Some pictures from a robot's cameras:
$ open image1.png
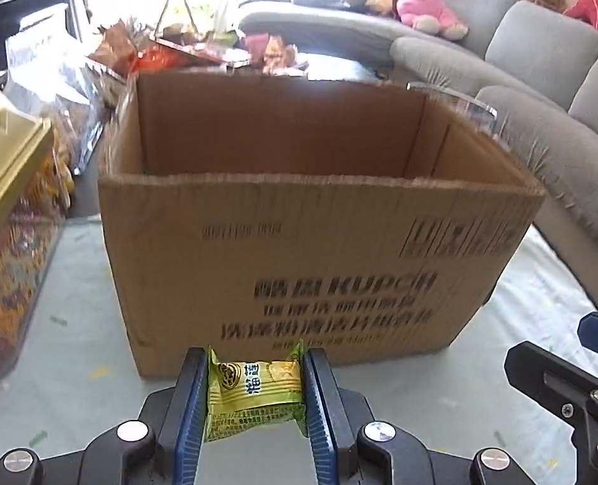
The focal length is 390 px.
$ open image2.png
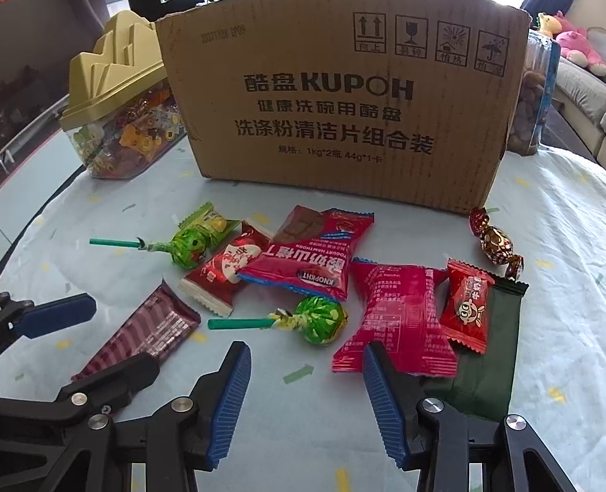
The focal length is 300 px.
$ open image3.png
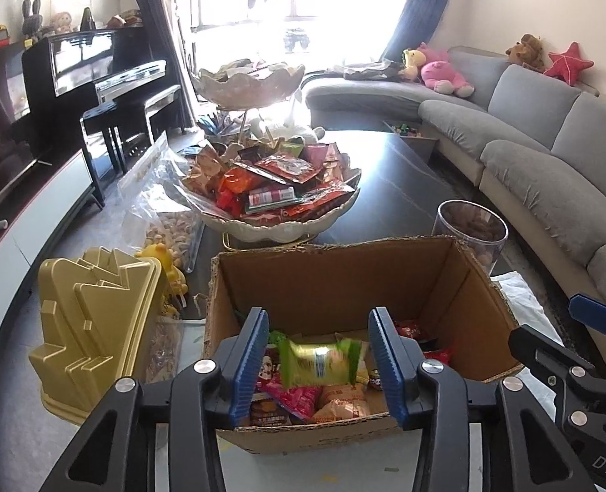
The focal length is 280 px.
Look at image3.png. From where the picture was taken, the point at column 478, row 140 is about 1046 mm away.
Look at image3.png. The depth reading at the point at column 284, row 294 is 270 mm.
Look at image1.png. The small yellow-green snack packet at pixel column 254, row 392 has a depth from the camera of 108 mm.
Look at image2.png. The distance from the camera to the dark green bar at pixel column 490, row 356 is 116 mm.
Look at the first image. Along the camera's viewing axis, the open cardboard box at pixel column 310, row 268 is 181 mm out.
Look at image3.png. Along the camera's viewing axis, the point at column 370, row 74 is 1656 mm out.
